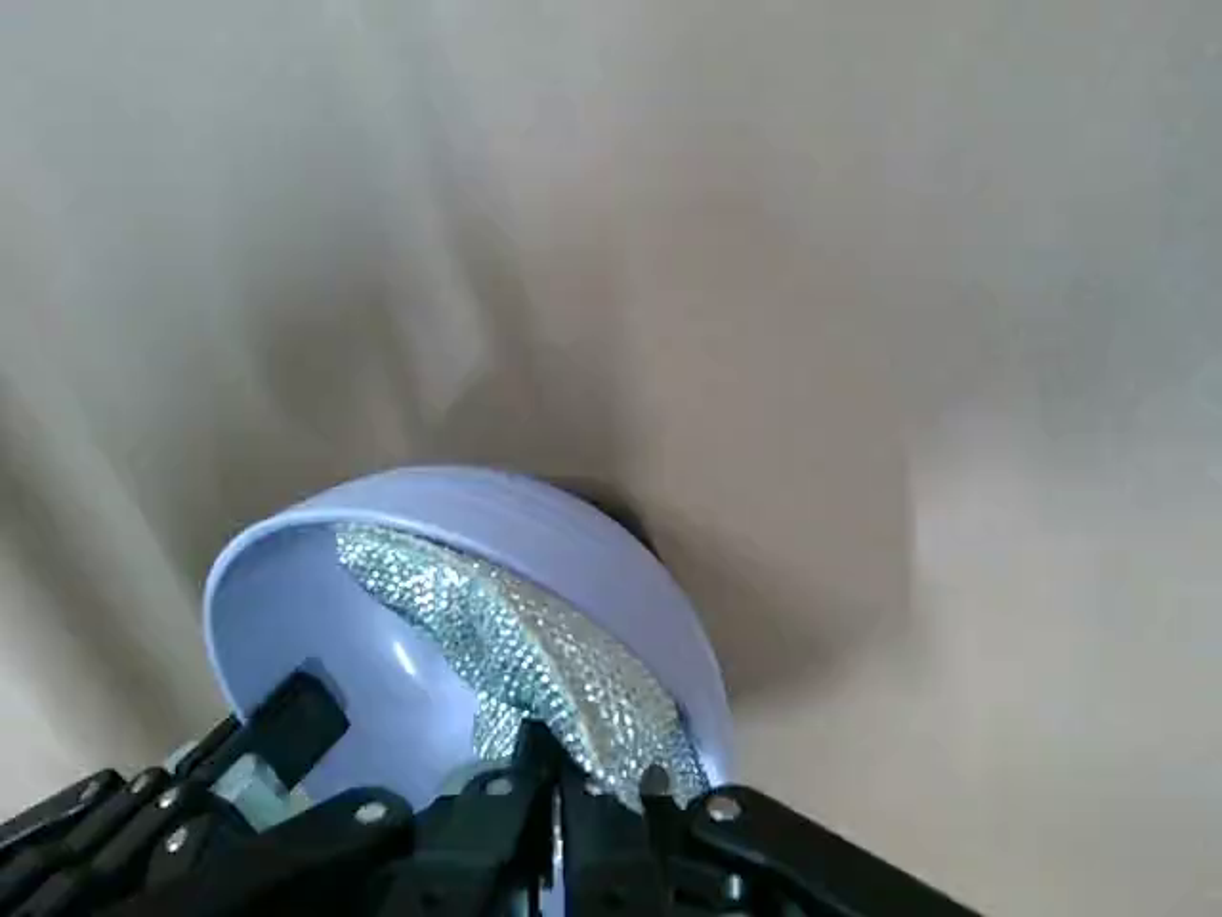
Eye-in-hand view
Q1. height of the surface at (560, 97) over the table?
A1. 0 millimetres

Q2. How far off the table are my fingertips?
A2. 51 millimetres

